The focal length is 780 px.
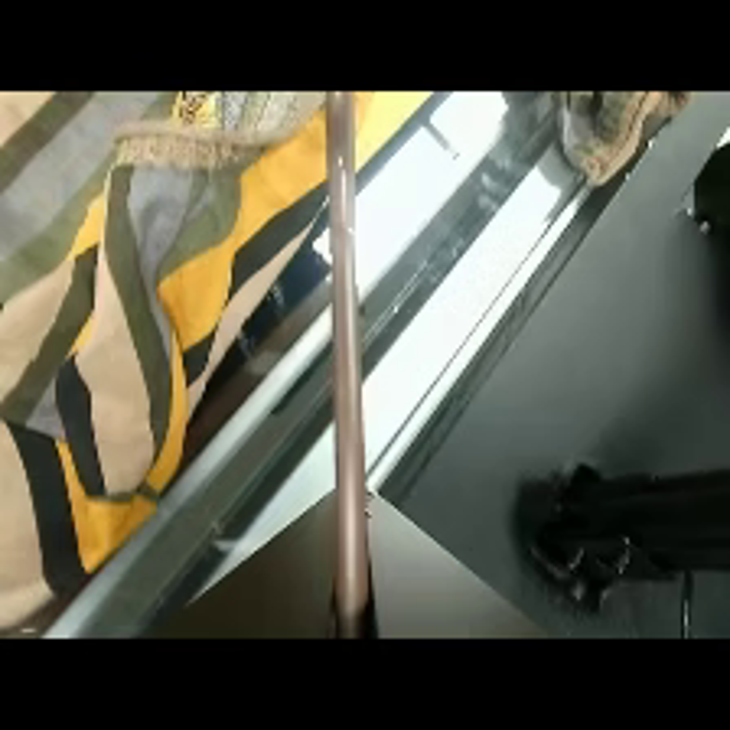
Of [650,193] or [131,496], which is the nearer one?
[131,496]

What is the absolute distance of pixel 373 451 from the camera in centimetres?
40.6

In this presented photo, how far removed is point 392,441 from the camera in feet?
1.348

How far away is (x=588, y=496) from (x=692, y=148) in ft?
0.872

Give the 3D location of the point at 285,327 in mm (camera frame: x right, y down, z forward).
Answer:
(-29, -26, 407)

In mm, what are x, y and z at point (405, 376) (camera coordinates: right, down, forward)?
(35, -1, 424)

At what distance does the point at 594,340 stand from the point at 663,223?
0.348 ft

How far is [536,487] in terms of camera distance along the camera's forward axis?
431mm

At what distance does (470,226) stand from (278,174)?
12.4cm

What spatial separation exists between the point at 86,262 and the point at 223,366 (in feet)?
0.266

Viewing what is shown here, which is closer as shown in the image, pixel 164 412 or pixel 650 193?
pixel 164 412

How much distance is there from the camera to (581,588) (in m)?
0.424

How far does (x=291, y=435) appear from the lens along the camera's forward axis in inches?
15.60

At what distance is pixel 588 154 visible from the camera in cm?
51.2

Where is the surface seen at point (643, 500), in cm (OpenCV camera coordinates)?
(14.0, 5.6, 36.1)

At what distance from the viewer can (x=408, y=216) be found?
1.483 feet

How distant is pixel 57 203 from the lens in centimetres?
36.8

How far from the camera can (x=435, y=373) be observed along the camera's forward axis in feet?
1.414

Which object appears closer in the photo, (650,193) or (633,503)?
(633,503)

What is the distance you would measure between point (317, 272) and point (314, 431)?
0.087 metres

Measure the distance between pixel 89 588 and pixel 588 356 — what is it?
0.997 ft
